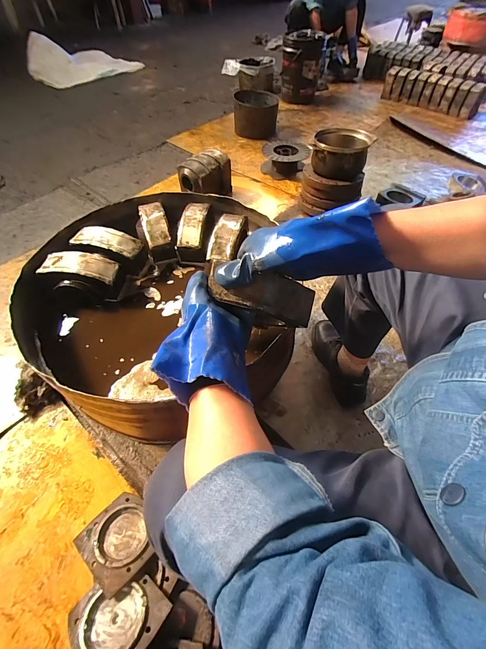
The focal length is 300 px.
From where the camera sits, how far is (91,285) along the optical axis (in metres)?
0.666

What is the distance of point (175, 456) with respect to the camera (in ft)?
1.087

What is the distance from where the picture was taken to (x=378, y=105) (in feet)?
7.185

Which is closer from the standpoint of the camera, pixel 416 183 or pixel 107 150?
pixel 416 183

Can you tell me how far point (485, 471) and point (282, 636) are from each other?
0.153m

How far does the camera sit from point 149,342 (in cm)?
62.8

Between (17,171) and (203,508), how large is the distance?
7.324 feet

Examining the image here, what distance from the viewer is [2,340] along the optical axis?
1.054 m

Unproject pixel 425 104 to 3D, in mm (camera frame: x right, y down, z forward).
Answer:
(1301, -1570, 2148)

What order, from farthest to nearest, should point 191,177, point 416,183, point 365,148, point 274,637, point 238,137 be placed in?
point 238,137, point 416,183, point 191,177, point 365,148, point 274,637

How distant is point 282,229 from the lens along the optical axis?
38.1 cm

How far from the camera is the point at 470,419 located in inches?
9.21

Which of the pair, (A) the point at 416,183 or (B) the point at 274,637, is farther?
(A) the point at 416,183

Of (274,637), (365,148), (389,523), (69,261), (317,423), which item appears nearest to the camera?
(274,637)

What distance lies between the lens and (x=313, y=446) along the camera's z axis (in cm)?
79.2

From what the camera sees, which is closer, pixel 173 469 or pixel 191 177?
pixel 173 469

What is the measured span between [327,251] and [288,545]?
0.921ft

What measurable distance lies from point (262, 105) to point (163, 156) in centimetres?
66.9

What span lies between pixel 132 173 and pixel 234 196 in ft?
2.100

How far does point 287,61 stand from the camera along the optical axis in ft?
6.738

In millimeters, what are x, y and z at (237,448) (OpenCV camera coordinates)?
(-4, 108, 261)

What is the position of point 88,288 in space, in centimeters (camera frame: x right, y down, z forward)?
(-34.1, -8.0, 66.6)

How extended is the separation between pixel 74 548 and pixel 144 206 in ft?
2.825
